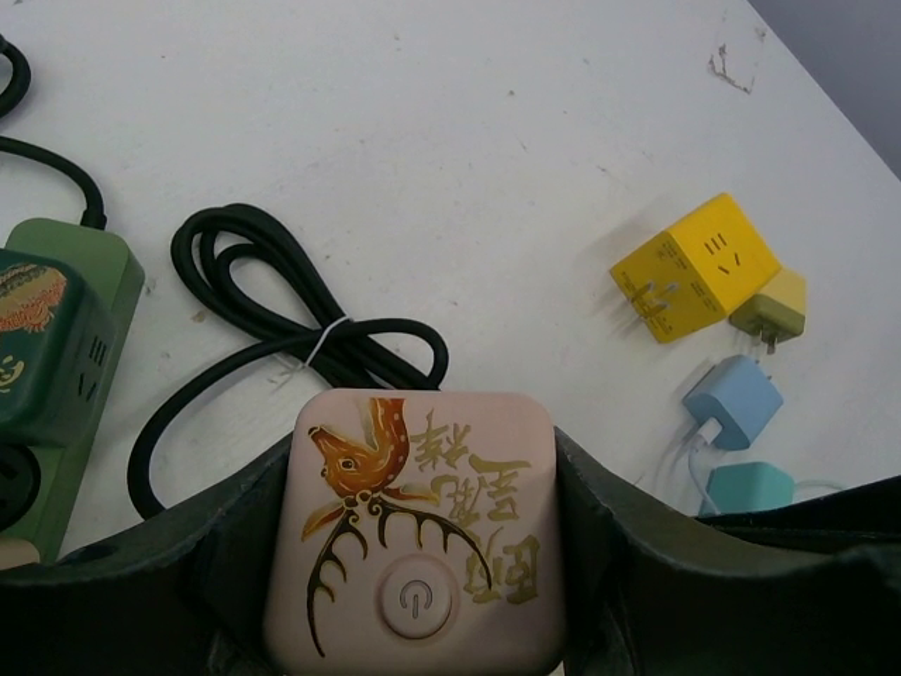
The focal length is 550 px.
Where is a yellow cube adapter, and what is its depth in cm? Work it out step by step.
Location: (686, 278)
Endpoints: (666, 229), (727, 314)
Apparent size = √((727 - 666)² + (314 - 229)²) = 105 px
True size ≈ 5.6 cm
Depth = focal length · true size / apparent size = 550 · 5.6 / 105 = 29.3 cm
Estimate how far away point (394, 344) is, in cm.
29.4
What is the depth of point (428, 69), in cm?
35.4
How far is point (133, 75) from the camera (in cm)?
29.1
